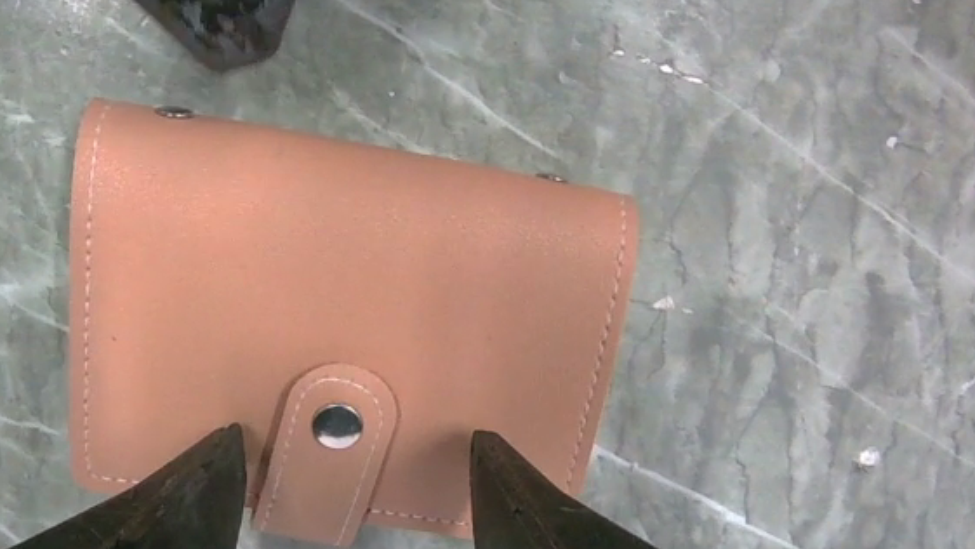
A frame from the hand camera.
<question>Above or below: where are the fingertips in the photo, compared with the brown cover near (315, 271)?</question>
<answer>Below.</answer>
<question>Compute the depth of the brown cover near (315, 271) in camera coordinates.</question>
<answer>14.1 cm.</answer>
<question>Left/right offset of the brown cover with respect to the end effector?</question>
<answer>0.7 cm to the left.</answer>
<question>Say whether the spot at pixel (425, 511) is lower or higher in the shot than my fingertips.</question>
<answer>Lower.</answer>
